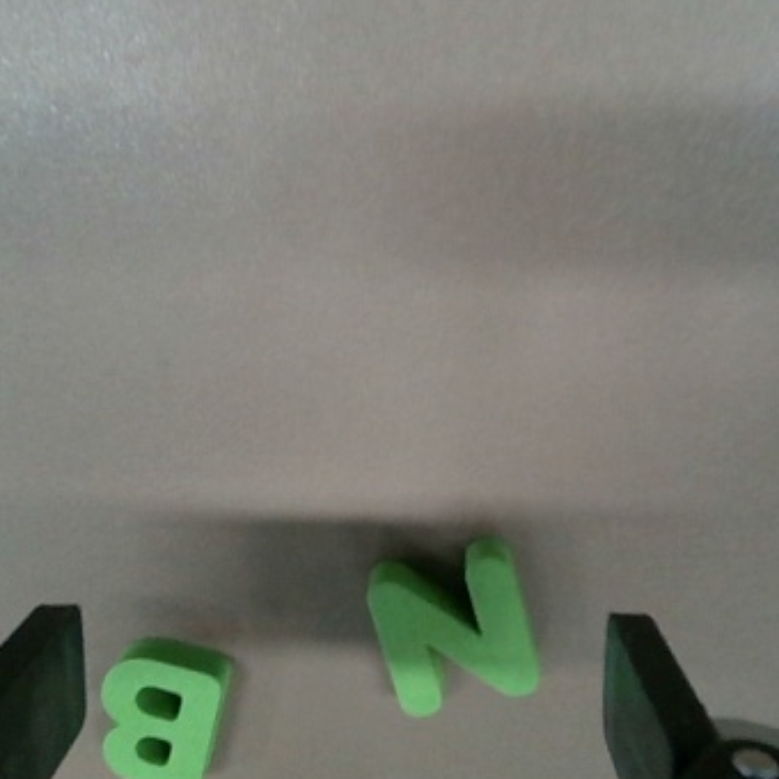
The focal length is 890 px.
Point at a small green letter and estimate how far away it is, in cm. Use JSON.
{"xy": [422, 624], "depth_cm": 17.9}
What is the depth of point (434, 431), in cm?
17.8
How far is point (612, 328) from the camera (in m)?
0.172
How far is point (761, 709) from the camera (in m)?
0.187
